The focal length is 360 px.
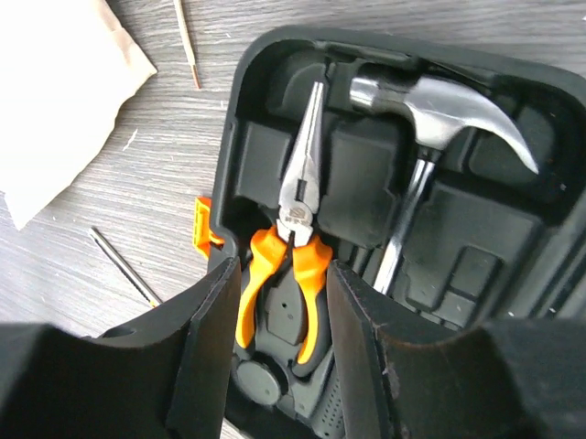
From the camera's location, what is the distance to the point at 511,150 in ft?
0.467

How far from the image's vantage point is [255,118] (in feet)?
0.572

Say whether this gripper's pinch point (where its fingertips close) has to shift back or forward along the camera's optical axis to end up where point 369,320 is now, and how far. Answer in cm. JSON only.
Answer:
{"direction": "back", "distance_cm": 6.7}

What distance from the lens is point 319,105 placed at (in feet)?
0.495

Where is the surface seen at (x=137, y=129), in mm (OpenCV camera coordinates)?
(-106, -67, 253)

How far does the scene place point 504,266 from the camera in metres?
0.139

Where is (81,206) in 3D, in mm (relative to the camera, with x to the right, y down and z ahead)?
(-187, -16, 322)

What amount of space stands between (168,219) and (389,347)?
23.4 centimetres

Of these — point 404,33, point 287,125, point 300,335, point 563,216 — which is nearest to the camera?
point 563,216

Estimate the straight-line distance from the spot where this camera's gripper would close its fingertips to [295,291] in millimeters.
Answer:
55

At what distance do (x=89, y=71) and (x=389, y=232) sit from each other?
0.696 feet

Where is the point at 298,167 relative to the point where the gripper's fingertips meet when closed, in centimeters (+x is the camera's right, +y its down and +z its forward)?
(0.7, -4.3, 1.5)

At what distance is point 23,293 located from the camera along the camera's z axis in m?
0.455

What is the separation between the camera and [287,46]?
0.501 feet

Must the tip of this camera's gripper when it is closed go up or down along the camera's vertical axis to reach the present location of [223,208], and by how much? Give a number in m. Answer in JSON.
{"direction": "up", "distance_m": 0.026}

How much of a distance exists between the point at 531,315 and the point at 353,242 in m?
0.074

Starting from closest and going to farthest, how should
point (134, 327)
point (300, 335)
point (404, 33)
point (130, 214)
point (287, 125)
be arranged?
point (134, 327), point (404, 33), point (287, 125), point (300, 335), point (130, 214)

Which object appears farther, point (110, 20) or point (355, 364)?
point (110, 20)

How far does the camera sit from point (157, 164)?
254mm

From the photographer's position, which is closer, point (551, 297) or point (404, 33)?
point (551, 297)

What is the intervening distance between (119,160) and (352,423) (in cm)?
25.3

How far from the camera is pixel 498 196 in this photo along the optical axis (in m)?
0.137

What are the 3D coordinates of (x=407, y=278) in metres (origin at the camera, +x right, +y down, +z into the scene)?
(0.054, 0.025, 0.162)

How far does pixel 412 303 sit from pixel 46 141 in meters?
0.298

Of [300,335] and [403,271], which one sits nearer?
[403,271]

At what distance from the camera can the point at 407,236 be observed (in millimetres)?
157

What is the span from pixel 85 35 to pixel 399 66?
19.2cm
